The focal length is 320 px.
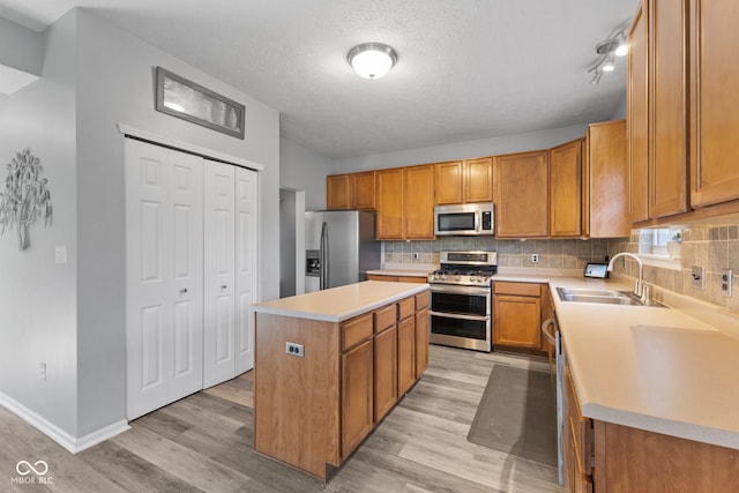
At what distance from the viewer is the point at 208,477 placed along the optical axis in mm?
1744

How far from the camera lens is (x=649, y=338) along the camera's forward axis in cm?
126

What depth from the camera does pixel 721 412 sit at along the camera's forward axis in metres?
0.70

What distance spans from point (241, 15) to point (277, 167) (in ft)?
5.18

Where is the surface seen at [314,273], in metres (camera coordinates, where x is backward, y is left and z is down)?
(-4.52, 0.77, 0.37)

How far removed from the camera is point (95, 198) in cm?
204

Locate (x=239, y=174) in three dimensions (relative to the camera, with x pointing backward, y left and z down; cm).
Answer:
(-305, 123, -68)

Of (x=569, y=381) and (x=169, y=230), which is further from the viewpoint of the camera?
(x=169, y=230)

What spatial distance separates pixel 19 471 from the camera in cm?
179

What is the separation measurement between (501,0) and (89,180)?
2739 mm

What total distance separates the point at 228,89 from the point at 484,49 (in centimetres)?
220

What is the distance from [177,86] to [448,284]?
3356 mm

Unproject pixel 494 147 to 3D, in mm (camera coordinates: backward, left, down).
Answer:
(-4285, -1667, -1322)

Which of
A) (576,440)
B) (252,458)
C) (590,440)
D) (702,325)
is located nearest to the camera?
(590,440)

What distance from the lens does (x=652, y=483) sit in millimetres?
708

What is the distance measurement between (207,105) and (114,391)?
227 centimetres

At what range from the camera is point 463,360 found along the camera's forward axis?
11.6 ft

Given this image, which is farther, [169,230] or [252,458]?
[169,230]

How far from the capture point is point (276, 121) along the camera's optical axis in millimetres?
3439

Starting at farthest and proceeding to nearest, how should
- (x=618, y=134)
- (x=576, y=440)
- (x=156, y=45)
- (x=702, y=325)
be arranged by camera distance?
(x=618, y=134)
(x=156, y=45)
(x=702, y=325)
(x=576, y=440)

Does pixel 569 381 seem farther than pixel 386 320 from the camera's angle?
No

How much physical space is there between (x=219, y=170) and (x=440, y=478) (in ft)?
9.23

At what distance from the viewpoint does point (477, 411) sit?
244 centimetres
